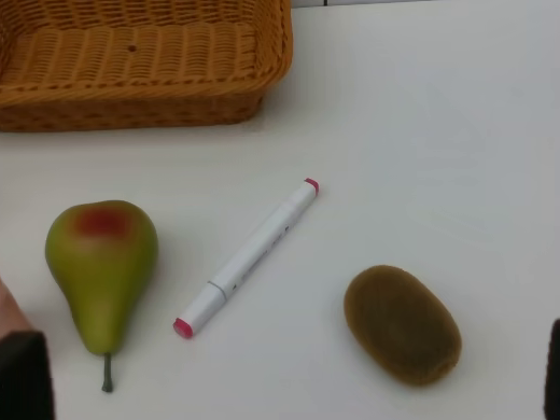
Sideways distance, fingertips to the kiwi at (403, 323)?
0.068 metres right
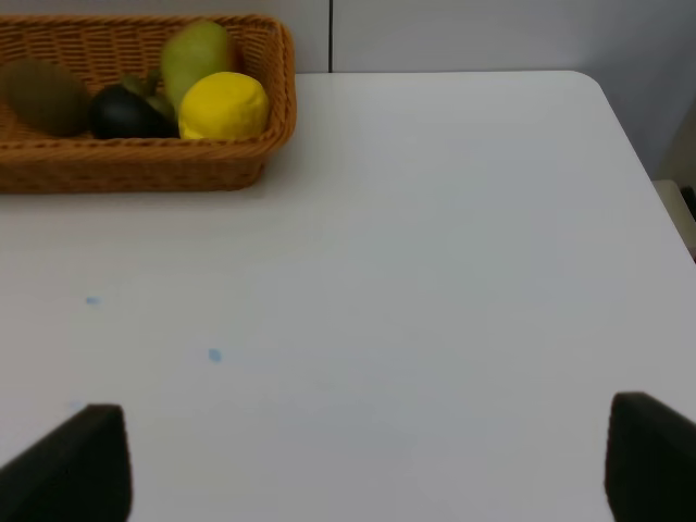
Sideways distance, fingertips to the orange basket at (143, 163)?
0.154 metres left
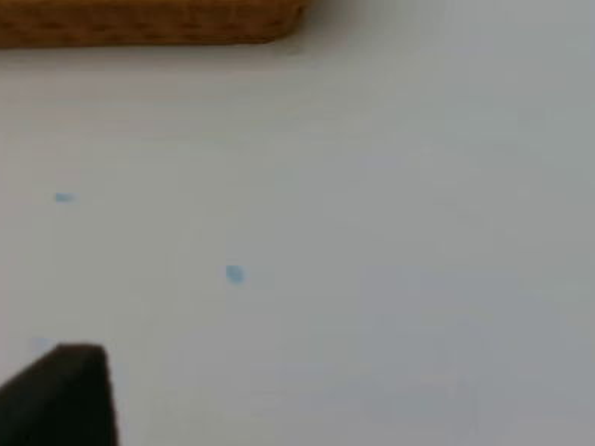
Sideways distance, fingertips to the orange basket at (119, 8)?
0.165 metres left
